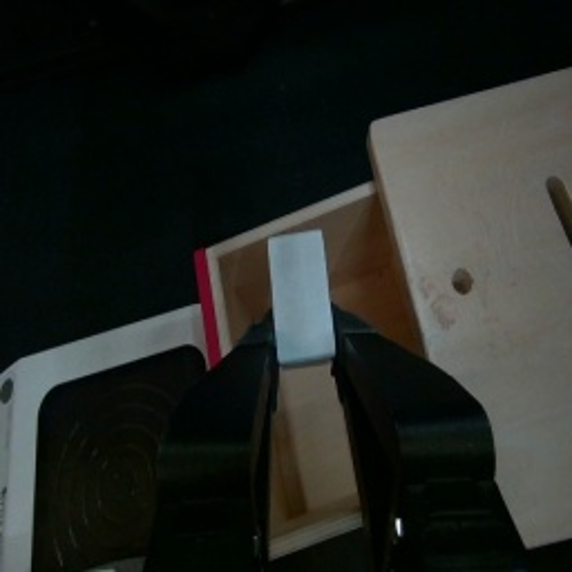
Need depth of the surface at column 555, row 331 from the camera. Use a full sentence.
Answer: From where the picture was taken, the surface at column 555, row 331 is about 151 mm away.
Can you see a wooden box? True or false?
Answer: True.
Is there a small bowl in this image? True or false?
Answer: False.
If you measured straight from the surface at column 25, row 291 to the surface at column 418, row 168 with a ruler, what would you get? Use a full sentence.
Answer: Taking depth into account, the surface at column 25, row 291 and the surface at column 418, row 168 are 305 mm apart.
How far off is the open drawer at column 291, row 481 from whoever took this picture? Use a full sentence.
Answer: The estimated depth of the open drawer at column 291, row 481 from the camera is 222 mm.
